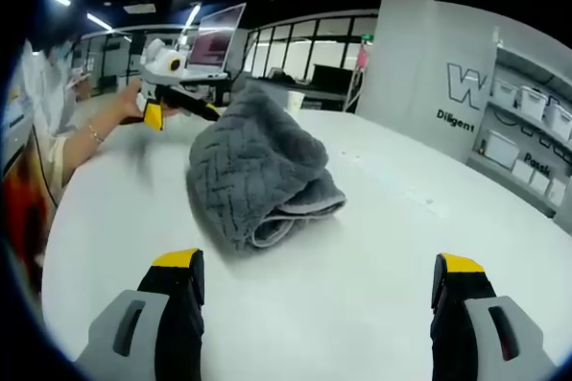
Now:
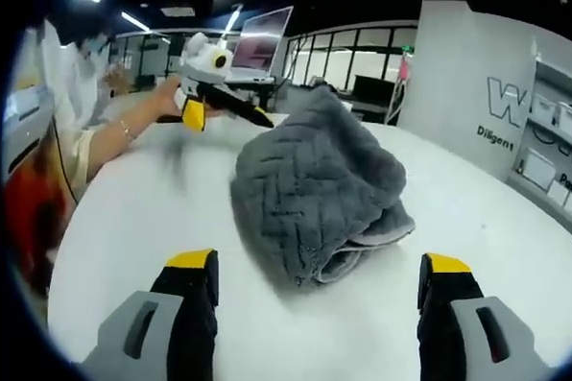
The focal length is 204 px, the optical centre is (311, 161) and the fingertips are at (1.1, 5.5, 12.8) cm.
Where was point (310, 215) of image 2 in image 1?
[239, 187]
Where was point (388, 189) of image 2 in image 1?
[310, 165]
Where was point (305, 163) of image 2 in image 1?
[236, 146]
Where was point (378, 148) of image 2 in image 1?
[298, 129]
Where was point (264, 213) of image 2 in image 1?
[207, 191]
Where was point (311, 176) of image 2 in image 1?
[240, 156]
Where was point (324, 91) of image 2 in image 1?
[255, 86]
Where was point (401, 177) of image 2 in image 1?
[321, 153]
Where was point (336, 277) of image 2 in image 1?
[271, 243]
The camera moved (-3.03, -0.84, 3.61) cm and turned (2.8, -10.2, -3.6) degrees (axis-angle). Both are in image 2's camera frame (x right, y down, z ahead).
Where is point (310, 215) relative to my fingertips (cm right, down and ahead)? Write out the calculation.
Same point in image 1: (239, 187)
Lens distortion: too large to triangulate
Depth by eye ≈ 13.9 cm
Right of the camera = (x - centre x) · depth / focal length = (310 - 311) · 13.9 / 204 = -0.1 cm
Down from the camera = (y - centre y) · depth / focal length = (215 - 161) · 13.9 / 204 = 3.7 cm
From the fingertips = (right, down, depth) - fingertips = (-0.1, 3.7, 13.9) - (1.1, 5.5, 12.8) = (-1.2, -1.8, 1.1) cm
Would closing now pinch that exact spot? no
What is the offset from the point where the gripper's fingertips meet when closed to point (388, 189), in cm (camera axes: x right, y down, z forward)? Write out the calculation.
Same point in image 1: (310, 165)
Lens distortion: too large to triangulate
Depth by eye ≈ 15.7 cm
Right of the camera ≈ 6.3 cm
Down from the camera ≈ 2.3 cm
From the fingertips = (right, down, depth) - fingertips = (6.3, 2.3, 15.7) - (1.1, 5.5, 12.8) = (5.2, -3.2, 2.9) cm
Would closing now pinch that exact spot? no
